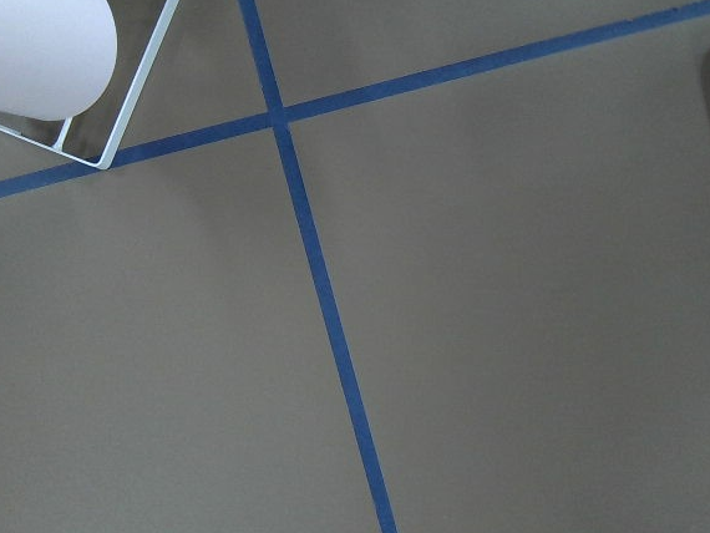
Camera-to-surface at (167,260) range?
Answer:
approx. 36.1 centimetres
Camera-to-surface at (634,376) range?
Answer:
approx. 38.0 centimetres
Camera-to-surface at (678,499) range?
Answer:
approx. 38.4 centimetres
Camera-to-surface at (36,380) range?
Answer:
approx. 35.7 centimetres
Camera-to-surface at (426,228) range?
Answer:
approx. 37.0 centimetres
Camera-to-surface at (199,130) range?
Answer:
approx. 36.0 centimetres
